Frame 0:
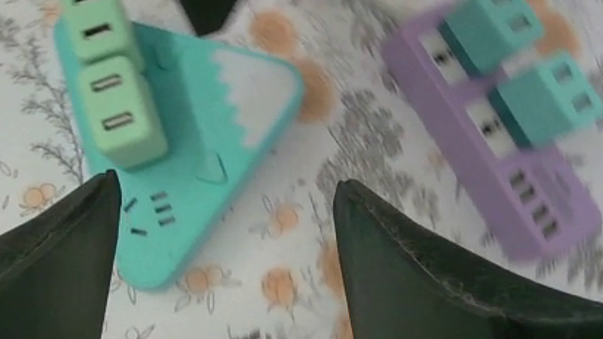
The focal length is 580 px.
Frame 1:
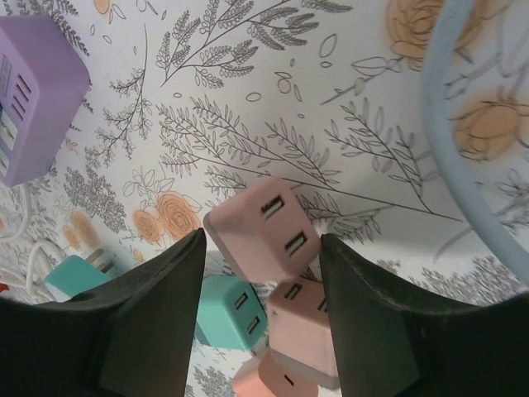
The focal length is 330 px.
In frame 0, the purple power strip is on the right.
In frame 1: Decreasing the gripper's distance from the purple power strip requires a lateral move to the left.
